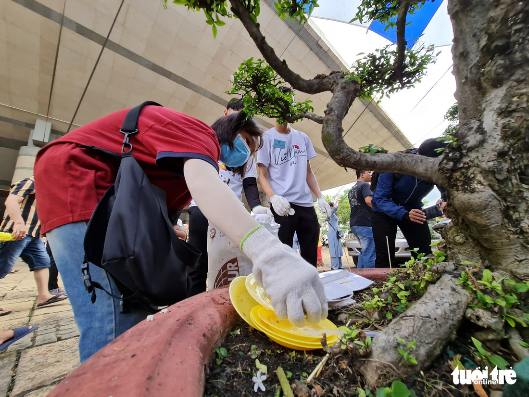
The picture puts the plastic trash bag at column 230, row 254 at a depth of 119.1 centimeters.
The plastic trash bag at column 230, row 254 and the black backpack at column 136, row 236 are 58.5 centimeters apart.
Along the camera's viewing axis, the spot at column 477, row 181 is 71.2 centimeters out.
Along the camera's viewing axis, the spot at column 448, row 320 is 61.6 centimeters out.
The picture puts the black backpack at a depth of 64.9 centimeters.
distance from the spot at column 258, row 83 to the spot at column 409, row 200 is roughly 116.6 centimeters
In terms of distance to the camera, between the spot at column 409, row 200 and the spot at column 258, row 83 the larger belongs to the spot at column 409, row 200.
